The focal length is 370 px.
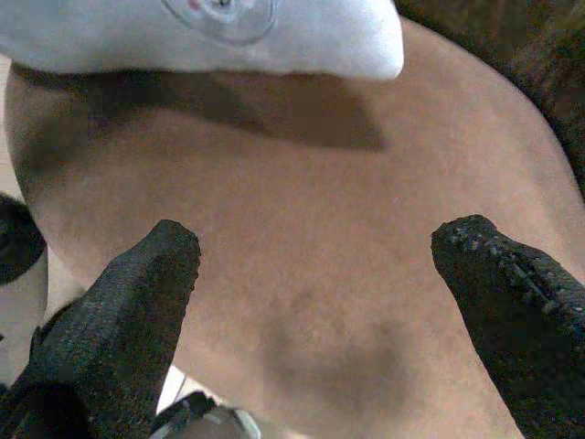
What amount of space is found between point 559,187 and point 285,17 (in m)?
0.336

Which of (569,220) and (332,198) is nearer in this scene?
(332,198)

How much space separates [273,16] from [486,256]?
19.0 cm

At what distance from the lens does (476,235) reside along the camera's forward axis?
3.43 inches

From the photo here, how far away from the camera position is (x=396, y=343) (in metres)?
0.256

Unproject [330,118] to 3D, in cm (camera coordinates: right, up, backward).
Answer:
(3.3, 8.7, -33.9)

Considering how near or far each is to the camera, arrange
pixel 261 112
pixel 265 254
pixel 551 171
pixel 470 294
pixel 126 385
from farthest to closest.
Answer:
pixel 551 171
pixel 261 112
pixel 265 254
pixel 470 294
pixel 126 385

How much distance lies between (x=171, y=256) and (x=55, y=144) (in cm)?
28.9

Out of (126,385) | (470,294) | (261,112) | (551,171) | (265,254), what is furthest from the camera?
(551,171)

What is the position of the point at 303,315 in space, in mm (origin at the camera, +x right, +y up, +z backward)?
(7, -71, -258)

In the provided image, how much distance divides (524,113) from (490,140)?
3.78 inches

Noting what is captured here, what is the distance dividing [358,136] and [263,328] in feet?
0.613

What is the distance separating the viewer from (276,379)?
9.73 inches

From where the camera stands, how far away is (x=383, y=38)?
0.735ft

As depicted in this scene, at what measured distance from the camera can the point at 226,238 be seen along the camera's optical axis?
10.79 inches

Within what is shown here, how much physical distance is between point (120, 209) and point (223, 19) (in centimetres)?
15.5

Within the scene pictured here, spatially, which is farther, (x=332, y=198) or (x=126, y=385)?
(x=332, y=198)

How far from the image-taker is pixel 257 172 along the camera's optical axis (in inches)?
11.82

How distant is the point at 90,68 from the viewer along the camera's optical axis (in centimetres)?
30.7

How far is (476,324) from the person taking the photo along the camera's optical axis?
0.085m

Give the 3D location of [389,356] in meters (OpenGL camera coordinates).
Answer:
(0.065, -0.097, -0.253)

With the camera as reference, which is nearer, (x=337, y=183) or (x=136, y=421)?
(x=136, y=421)

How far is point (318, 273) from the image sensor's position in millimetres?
269
